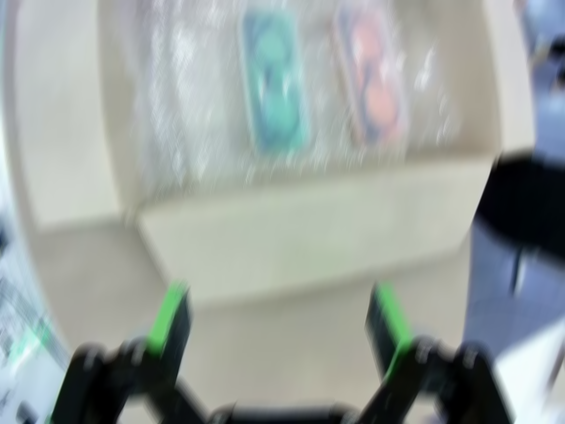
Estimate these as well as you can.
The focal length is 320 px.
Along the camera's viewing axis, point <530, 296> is 61 inches out.
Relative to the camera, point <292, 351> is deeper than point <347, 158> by 2 inches.
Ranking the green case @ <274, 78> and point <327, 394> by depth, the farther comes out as point <327, 394>.
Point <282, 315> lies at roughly 15 inches from the camera.
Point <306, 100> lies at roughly 13 inches from the camera.
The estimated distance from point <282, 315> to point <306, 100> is 10 inches.
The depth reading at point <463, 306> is 17 inches.
